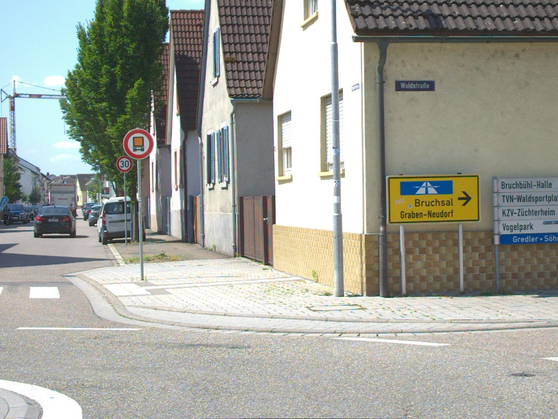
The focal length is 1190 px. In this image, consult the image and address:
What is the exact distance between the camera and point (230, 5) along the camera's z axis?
32.8 metres

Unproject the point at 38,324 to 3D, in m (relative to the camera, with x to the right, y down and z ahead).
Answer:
(-3.06, 1.45, 15.27)

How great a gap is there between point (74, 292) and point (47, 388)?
38.7 ft

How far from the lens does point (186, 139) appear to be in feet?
160

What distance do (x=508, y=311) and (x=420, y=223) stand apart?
2314mm

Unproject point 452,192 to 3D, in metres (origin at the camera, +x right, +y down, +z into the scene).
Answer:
(2.51, -0.24, 17.28)

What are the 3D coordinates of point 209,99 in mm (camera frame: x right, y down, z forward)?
(-2205, -3474, 37988)

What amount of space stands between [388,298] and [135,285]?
6.77 meters

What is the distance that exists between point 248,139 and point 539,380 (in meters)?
21.7

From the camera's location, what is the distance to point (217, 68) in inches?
1466

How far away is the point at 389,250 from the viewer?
17.3 m

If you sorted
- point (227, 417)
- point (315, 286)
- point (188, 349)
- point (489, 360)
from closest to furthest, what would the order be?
point (227, 417) < point (489, 360) < point (188, 349) < point (315, 286)

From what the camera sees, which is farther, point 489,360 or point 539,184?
point 539,184

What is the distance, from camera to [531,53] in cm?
1776

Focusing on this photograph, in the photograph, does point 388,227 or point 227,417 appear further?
point 388,227

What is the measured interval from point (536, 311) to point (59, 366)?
23.1 ft

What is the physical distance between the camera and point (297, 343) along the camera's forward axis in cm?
1292

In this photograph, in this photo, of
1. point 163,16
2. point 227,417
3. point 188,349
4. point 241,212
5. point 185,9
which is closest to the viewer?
point 227,417

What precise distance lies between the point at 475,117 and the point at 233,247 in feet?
55.9

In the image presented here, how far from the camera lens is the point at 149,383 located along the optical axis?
31.7ft

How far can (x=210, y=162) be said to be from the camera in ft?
144

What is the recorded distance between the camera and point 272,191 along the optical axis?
102 feet

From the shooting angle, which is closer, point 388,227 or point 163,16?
point 388,227
